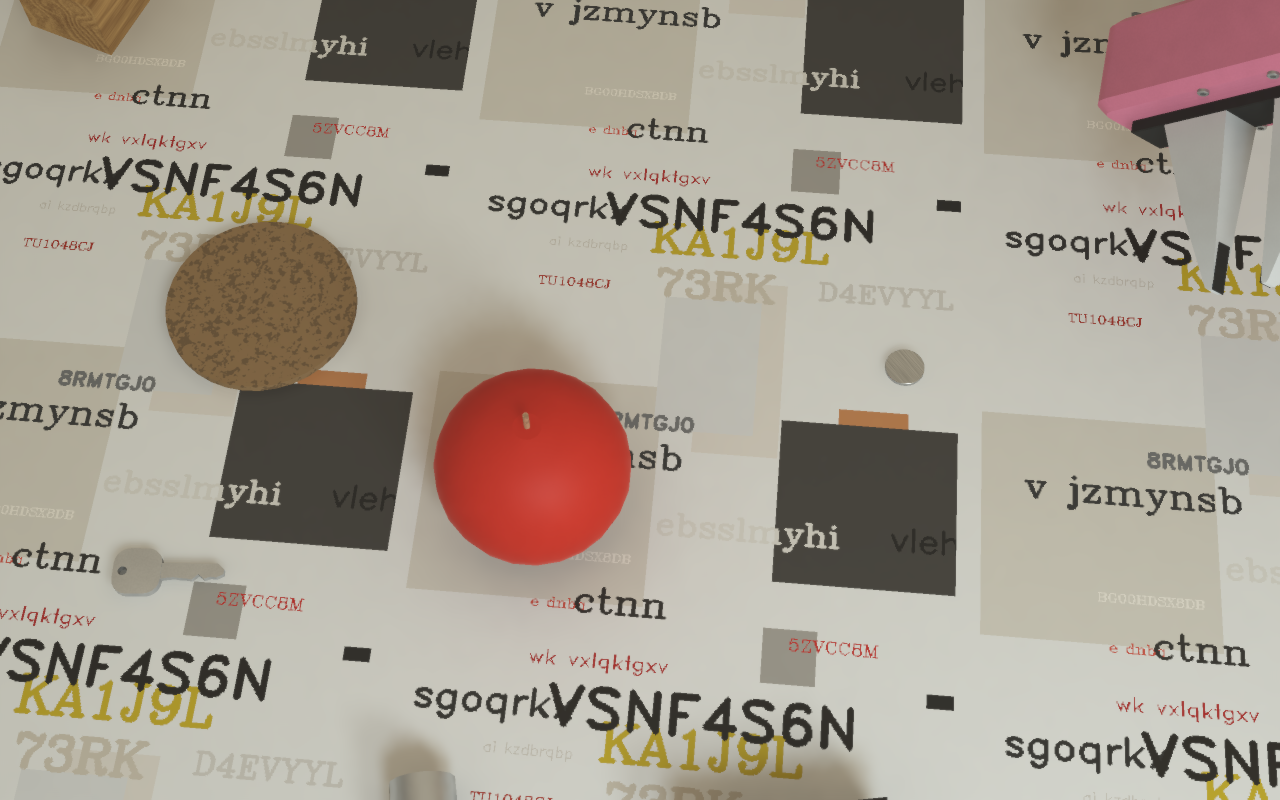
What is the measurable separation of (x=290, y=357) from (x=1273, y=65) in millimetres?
441

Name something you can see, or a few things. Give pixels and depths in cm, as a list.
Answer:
- coin [904,367]: 85.0 cm
- coaster [261,306]: 86.5 cm

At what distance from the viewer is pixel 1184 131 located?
781mm

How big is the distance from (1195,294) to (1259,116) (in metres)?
0.123

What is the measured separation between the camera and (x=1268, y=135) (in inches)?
35.74

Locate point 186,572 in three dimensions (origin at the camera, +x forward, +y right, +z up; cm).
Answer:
(80.6, -19.6, -7.5)

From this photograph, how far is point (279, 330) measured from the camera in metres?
0.860

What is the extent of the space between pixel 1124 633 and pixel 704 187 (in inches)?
11.30

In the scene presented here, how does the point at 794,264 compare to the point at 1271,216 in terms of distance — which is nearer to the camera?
the point at 1271,216

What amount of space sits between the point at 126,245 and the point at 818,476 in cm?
34.6

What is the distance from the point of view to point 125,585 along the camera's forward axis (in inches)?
31.63

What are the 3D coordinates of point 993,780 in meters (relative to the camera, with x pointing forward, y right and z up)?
(0.765, 0.145, -0.156)

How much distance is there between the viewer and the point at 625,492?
2.565 feet

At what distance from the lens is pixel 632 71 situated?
0.929m

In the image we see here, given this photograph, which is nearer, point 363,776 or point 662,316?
point 363,776

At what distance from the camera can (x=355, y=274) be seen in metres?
0.877

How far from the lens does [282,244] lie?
0.881 metres

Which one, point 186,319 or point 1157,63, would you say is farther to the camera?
point 186,319
